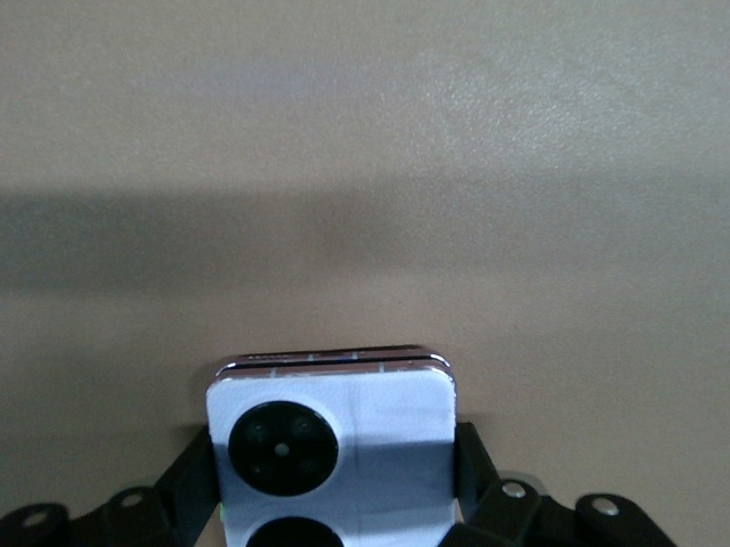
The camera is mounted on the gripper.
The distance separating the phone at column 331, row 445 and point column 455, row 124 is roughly 3.9 inches.
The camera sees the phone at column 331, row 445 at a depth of 5.0 inches.
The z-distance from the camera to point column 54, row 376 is 5.2 inches.
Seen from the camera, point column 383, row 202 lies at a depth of 5.1 inches.
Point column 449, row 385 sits 5.1 inches from the camera.
